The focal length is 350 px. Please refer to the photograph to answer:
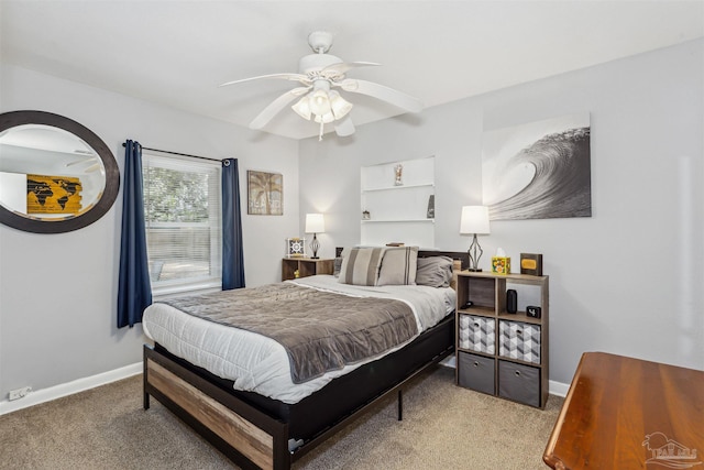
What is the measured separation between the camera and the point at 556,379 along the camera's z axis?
2875 millimetres

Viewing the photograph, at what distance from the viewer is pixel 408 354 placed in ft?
8.14

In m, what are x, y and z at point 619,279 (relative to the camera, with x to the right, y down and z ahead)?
(1.98, 0.33, 2.59)

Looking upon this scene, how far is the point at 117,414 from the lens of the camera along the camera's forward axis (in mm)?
2525

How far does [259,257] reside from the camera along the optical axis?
4.34 m

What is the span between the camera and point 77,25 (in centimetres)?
214

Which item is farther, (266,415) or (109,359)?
(109,359)

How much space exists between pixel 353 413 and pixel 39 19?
2.97 metres

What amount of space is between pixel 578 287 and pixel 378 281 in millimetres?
1616

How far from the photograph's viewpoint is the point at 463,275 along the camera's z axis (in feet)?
9.58

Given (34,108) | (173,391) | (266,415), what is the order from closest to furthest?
(266,415) < (173,391) < (34,108)

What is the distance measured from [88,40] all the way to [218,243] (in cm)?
222

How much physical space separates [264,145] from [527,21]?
3176 millimetres

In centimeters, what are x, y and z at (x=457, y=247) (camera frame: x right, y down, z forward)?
(103, 12, 342)

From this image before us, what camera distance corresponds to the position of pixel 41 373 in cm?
275

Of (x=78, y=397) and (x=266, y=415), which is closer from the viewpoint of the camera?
(x=266, y=415)

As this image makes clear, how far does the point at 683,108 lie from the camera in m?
2.37

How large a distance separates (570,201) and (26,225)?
4.22 m

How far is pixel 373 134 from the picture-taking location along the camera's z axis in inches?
159

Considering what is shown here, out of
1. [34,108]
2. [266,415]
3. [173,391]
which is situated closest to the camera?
[266,415]

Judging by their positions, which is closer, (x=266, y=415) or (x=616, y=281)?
(x=266, y=415)

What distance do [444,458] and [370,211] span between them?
8.83 feet

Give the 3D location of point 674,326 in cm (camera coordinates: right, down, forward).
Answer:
(221, 63, 239)
